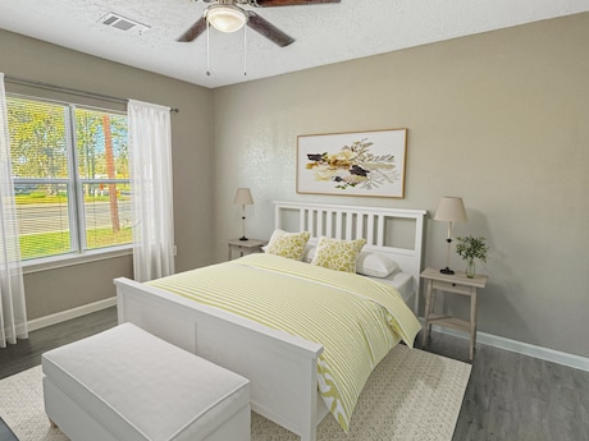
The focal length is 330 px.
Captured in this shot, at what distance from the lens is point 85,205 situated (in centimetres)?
349

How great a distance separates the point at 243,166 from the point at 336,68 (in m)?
1.70

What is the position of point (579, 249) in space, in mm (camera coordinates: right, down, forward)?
(2175, 224, 2595)

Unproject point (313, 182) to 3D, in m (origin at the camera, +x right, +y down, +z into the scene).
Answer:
(0.21, -0.44, 3.86)

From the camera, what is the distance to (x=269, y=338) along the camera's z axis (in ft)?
5.59

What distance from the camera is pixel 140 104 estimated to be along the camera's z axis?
366 centimetres

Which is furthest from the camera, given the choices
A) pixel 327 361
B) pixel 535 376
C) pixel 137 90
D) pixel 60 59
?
pixel 137 90

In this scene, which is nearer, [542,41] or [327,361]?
[327,361]

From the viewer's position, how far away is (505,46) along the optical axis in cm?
272

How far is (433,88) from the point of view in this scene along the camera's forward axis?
10.0ft

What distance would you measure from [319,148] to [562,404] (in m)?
2.93

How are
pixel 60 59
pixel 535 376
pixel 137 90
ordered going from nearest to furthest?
pixel 535 376, pixel 60 59, pixel 137 90

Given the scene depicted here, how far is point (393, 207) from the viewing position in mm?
3366

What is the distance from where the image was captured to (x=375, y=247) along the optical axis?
3428mm

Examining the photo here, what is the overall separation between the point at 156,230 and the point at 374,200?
2537 mm

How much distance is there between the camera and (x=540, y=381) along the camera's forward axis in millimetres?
2482

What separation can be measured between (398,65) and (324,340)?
8.80 ft

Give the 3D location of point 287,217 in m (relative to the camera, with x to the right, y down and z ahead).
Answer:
(-0.09, -0.03, 4.14)

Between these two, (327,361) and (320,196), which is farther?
(320,196)

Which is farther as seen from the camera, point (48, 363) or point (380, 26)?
point (380, 26)

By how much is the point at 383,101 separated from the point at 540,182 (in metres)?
1.53

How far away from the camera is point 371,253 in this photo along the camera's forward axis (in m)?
3.24

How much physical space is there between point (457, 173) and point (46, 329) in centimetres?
410
